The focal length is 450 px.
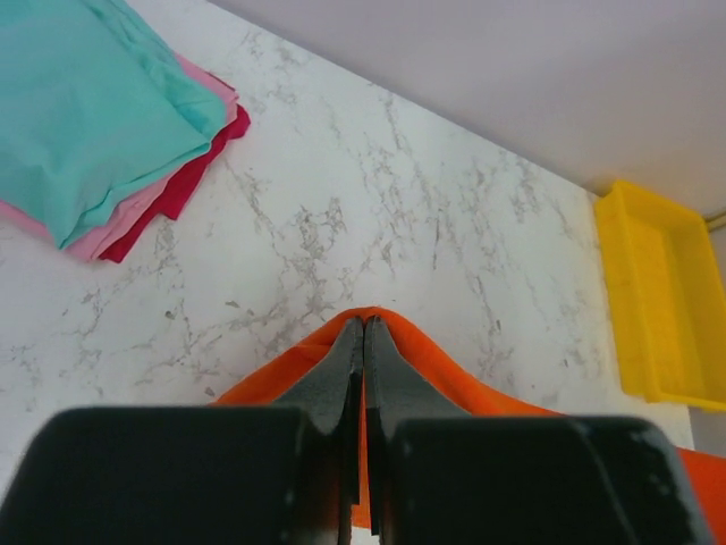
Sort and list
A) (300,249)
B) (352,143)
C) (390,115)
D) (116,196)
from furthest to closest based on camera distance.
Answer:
(390,115), (352,143), (300,249), (116,196)

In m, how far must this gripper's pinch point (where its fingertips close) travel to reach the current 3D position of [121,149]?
0.337

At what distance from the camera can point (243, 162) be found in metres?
0.529

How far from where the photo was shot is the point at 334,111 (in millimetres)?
616

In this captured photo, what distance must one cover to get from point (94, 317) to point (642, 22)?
0.694m

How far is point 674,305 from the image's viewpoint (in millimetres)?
813

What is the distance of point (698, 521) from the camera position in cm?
2.9

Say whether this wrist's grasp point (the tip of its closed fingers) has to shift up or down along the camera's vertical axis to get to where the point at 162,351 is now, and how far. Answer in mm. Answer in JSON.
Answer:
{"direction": "down", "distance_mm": 55}

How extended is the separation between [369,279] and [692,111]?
0.539 m

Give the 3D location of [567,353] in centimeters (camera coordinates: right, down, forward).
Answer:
(29.4, 11.7, 65.5)

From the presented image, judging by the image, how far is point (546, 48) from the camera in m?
0.583

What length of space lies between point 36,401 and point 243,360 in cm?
17.4

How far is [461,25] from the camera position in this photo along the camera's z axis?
1.877 feet

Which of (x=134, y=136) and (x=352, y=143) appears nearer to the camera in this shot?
(x=134, y=136)

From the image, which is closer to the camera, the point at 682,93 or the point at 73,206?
the point at 73,206

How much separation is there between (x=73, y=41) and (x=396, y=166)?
1.281ft

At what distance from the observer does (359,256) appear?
555mm

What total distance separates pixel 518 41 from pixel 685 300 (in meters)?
0.588

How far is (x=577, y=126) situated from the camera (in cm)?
69.7

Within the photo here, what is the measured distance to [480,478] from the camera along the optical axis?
30 mm

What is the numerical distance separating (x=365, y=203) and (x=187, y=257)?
9.24 inches

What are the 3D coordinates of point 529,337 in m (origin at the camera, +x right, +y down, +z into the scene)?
(0.228, 0.090, 0.633)

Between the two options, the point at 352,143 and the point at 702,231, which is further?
the point at 702,231

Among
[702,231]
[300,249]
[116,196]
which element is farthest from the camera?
[702,231]

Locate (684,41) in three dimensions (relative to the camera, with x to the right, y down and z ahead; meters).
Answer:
(0.394, -0.291, 0.549)

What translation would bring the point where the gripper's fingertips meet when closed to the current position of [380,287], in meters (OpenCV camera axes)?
(0.016, -0.002, 0.404)

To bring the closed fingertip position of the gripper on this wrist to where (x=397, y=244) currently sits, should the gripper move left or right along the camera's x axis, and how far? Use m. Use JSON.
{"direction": "right", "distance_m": 0.039}
